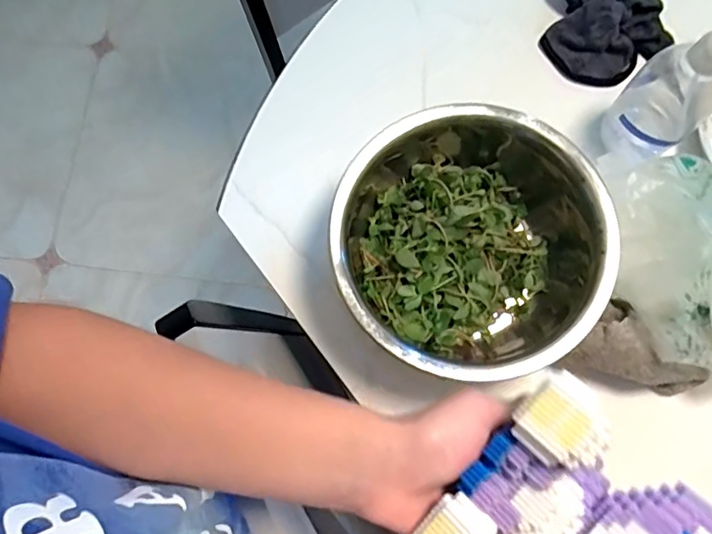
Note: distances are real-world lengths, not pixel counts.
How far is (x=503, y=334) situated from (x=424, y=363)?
0.434 ft

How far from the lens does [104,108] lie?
141.6 cm

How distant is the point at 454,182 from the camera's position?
562 millimetres

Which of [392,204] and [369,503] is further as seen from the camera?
[392,204]

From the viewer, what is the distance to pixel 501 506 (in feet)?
1.002

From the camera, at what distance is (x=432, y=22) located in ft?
2.112

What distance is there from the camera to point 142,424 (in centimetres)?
29.5

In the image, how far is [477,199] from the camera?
1.800 ft

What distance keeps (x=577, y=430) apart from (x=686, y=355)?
260mm

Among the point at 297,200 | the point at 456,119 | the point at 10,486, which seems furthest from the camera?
the point at 297,200

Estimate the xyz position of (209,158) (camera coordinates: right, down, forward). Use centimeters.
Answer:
(-38.8, -28.9, 148.1)

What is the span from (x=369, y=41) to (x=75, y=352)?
481 millimetres

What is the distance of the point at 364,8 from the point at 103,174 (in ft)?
3.445

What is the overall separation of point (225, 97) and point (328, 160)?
38.59 inches

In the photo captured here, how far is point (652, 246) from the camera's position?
491 millimetres

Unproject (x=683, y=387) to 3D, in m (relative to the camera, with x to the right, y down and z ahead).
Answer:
(0.316, 0.116, 0.537)

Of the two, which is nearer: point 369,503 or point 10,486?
point 10,486

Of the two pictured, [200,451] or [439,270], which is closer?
[200,451]

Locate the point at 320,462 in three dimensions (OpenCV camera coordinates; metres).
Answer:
(-0.019, 0.105, 0.300)

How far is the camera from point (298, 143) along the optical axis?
2.151ft

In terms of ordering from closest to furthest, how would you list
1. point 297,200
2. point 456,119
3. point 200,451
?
point 200,451, point 456,119, point 297,200

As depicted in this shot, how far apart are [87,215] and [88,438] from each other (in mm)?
1358

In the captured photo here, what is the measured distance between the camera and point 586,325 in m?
0.477
